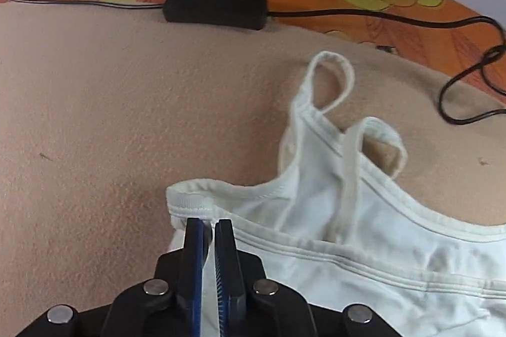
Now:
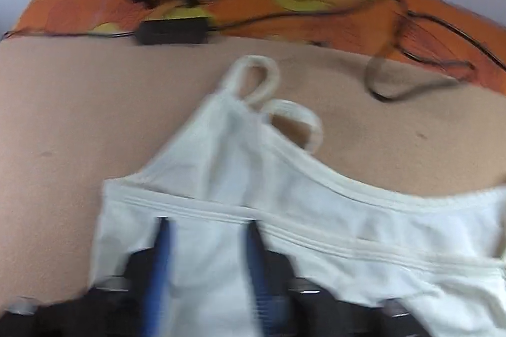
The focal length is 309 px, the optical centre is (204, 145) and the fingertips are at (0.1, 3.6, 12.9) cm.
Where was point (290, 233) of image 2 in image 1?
[375, 267]
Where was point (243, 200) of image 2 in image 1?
[323, 233]
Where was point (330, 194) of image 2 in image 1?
[410, 225]
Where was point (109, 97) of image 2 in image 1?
[130, 79]
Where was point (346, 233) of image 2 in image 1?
[421, 266]
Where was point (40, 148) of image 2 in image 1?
[35, 140]
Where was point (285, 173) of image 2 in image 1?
[371, 202]
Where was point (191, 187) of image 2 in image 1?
[272, 218]
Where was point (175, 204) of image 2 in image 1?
[249, 233]
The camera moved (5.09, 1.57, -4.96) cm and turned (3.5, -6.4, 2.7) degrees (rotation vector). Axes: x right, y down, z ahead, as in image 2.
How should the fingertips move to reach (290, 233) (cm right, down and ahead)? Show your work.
Match in image 1: (375, 267)
Lens distortion: too large to triangulate
Depth ≈ 16.2 cm
Right of the camera ≈ 4.8 cm
Down from the camera ≈ 4.9 cm
Offset = (right, down, depth) − fingertips = (4.8, 4.9, 16.2) − (0.1, 3.6, 12.9) = (4.7, 1.3, 3.3) cm
Would the fingertips close on that exact spot? no
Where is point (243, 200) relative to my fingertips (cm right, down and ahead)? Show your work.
Match in image 1: (323, 233)
Lens distortion: significant, but it mostly cancels in the depth
With the camera's turn undone = (323, 233) rotated by (-3.5, 6.4, -2.7) degrees = (372, 252)
Parallax in x = 372 − 243 = 129 px
Pixels from centre = 372 − 204 = 168 px
Depth = (focal length × move right − pixels from centre × move ahead) ÷ parallax = (309 × 5.09 − 168 × (-4.96)) ÷ 129 = (1572.81 − (-833.28)) ÷ 129 = 2406.09 ÷ 129 = 18.7 cm
Right of the camera = (x − centre x) × depth ÷ focal length = (243 − 204) × 18.7 ÷ 309 = 2.4 cm
Down from the camera = (y − centre y) × depth ÷ focal length = (200 − 145) × 18.7 ÷ 309 = 3.3 cm
Offset = (right, down, depth) − fingertips = (2.4, 3.3, 18.7) − (0.1, 3.6, 12.9) = (2.3, -0.3, 5.8) cm
Would the fingertips close on that exact spot? no
